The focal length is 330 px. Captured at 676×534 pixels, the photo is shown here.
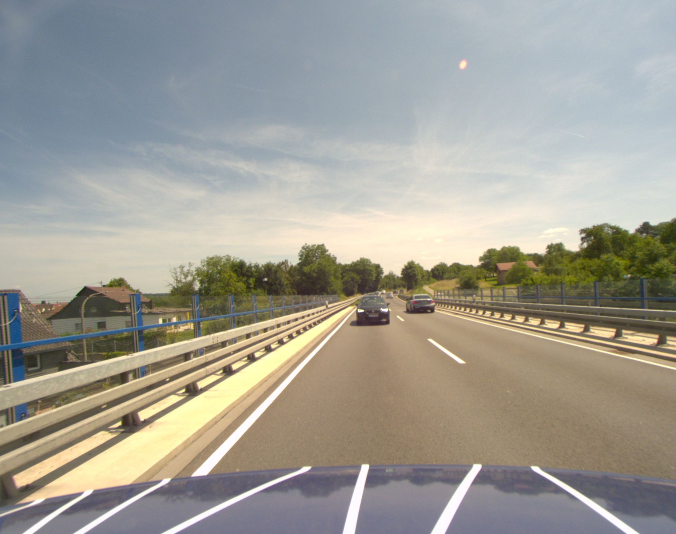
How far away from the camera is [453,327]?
1449 cm

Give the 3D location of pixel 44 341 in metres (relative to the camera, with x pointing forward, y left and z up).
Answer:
(20.87, 17.25, -4.46)

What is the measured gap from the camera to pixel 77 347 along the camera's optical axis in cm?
461

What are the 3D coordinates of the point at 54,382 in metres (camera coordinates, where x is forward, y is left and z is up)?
(17.61, 14.27, -5.93)

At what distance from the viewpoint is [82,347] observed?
4.67 meters

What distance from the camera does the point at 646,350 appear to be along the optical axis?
22.9 ft

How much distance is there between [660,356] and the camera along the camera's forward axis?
6364 millimetres

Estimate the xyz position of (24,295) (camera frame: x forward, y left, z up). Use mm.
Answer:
(23764, 20567, -2032)

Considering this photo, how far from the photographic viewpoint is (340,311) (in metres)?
29.8

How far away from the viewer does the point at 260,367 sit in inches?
300

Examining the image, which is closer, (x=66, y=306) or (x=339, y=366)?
(x=339, y=366)

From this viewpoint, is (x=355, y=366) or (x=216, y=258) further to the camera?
(x=216, y=258)

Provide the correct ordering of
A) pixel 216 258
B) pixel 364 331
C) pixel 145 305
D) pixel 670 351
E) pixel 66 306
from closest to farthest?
pixel 670 351
pixel 364 331
pixel 66 306
pixel 145 305
pixel 216 258

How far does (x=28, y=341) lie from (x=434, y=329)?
23064 millimetres

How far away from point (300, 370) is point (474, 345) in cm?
528

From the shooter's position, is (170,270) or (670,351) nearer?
(670,351)

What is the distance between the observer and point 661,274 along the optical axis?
38285 mm

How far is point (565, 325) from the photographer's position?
1083 cm

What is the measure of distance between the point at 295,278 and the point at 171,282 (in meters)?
36.0

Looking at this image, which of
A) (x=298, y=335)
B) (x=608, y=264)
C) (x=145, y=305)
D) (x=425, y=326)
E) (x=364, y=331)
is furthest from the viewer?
(x=145, y=305)

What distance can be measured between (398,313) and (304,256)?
146ft

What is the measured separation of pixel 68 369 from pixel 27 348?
2287mm

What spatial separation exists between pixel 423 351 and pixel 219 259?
7759cm
